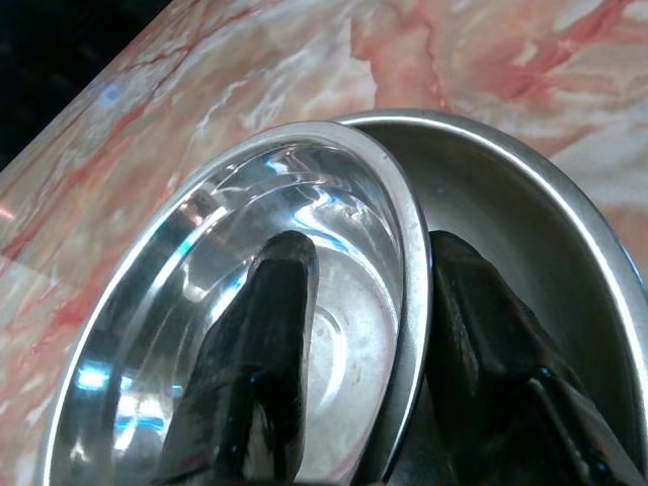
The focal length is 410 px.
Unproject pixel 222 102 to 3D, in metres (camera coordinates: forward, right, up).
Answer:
(0.339, -0.086, 0.116)

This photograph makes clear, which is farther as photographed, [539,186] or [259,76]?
[259,76]

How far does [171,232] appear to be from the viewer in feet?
0.549

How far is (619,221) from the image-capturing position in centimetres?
12.6

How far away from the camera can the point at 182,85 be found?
1.392 feet

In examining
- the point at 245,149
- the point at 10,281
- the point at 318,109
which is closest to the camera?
the point at 245,149

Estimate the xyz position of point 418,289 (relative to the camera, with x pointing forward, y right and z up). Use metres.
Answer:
(0.074, 0.017, -0.009)

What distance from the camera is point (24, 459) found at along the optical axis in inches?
8.68

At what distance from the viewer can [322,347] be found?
5.56 inches

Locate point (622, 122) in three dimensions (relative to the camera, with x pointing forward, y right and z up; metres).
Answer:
(0.144, 0.106, 0.043)

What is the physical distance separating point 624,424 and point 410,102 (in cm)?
16.6

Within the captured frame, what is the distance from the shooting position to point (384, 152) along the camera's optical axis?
107 millimetres

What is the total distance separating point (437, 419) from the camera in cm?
7.4

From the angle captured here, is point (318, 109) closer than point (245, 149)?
No

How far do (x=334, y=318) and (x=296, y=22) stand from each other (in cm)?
29.9

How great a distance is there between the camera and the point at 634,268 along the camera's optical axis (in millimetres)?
86

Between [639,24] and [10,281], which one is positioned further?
[10,281]

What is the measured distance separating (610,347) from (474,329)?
4.4cm

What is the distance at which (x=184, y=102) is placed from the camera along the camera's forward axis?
15.40 inches

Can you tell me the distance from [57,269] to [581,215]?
1.251 feet

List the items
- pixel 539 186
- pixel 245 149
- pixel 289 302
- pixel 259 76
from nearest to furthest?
pixel 289 302
pixel 539 186
pixel 245 149
pixel 259 76

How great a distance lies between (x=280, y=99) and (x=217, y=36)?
23.2 centimetres

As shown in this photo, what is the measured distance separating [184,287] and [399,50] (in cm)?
18.1
